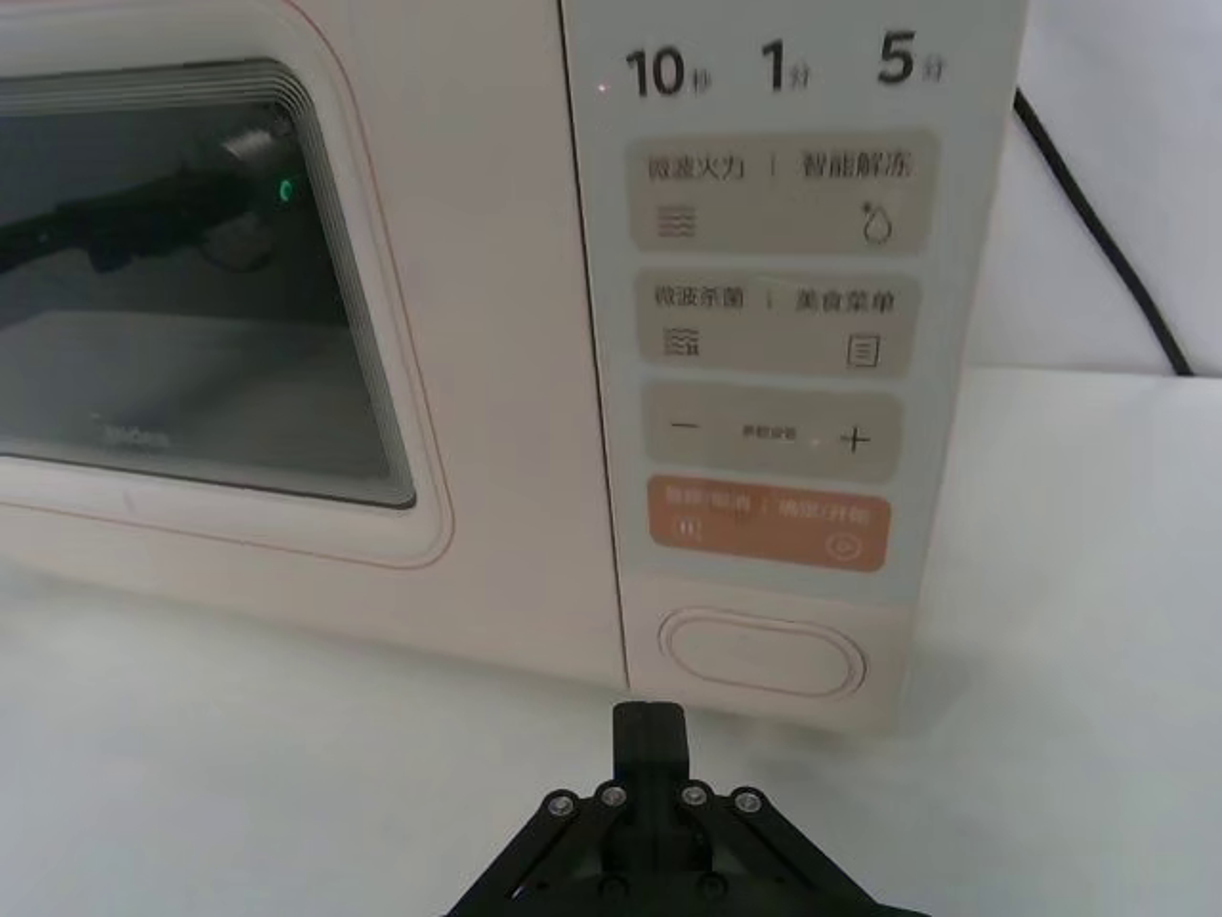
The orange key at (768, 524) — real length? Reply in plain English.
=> Roughly 5.9 centimetres at its longest.
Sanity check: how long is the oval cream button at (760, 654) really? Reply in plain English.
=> 5.7 centimetres end to end.
